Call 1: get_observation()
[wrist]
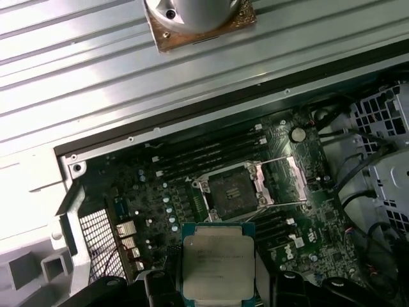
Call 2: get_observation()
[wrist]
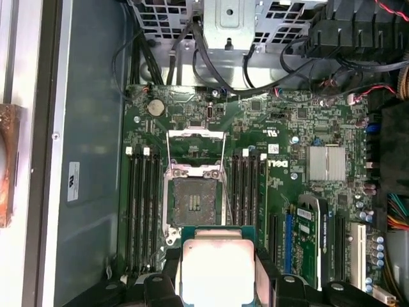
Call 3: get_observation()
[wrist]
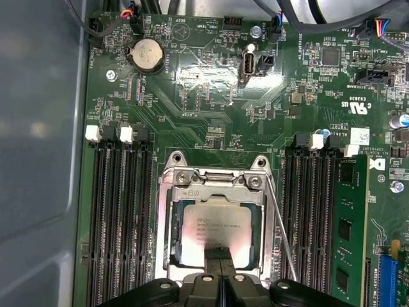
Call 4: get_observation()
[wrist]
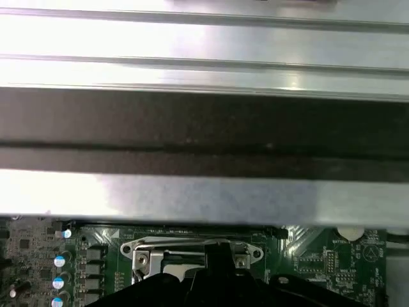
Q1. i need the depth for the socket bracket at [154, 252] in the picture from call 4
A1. ~17.7 centimeters

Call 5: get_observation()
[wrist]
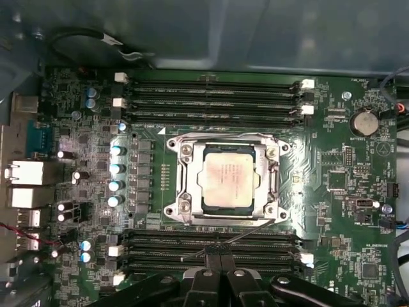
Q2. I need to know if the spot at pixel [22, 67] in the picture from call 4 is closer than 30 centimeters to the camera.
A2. yes

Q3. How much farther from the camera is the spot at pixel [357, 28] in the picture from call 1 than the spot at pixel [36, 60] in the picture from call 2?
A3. 5.7 centimeters

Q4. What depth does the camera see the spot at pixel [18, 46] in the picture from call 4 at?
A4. ~21.1 centimeters

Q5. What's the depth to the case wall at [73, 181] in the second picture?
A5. ~19.6 centimeters

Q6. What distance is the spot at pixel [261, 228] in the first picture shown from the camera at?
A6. ~35.1 centimeters

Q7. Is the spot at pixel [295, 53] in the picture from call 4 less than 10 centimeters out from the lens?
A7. no

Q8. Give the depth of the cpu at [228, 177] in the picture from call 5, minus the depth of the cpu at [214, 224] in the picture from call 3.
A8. 4.4 centimeters

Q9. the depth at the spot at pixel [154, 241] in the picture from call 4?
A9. ~18.2 centimeters

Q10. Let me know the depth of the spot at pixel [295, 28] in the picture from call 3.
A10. ~15.4 centimeters

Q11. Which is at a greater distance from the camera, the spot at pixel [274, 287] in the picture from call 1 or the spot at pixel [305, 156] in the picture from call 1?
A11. the spot at pixel [305, 156] in the picture from call 1

